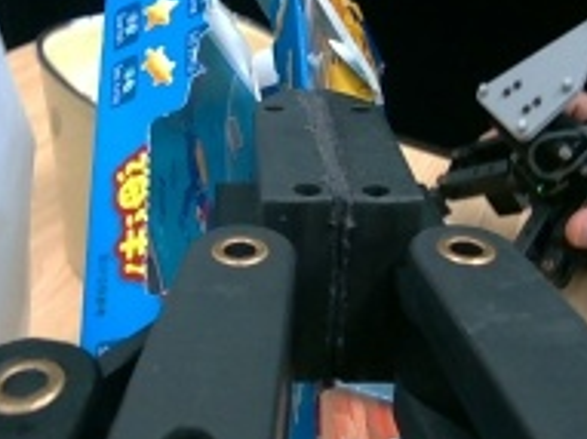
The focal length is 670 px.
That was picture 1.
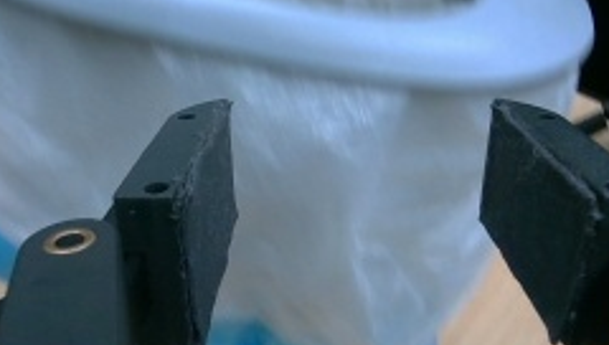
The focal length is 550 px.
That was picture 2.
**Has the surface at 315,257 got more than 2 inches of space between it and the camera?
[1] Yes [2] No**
1

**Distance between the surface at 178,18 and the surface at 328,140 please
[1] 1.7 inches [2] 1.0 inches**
1

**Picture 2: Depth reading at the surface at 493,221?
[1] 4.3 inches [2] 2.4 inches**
1

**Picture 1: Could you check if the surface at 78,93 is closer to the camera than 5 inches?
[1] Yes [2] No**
2

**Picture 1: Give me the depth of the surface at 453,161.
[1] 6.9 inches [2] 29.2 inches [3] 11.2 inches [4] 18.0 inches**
4

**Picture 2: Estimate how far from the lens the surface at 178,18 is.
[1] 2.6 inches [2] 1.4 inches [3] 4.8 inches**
3

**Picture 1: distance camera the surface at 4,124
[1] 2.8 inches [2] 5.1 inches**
2

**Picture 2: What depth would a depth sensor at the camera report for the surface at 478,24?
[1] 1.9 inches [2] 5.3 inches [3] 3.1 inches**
2

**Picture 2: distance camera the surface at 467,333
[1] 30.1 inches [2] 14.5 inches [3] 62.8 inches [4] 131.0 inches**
2

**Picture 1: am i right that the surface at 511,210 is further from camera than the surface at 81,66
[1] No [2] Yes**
2

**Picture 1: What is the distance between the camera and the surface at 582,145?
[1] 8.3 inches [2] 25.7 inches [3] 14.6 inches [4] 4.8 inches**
3

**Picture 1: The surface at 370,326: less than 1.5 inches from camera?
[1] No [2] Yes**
1

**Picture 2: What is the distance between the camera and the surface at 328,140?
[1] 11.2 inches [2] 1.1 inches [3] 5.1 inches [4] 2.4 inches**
3

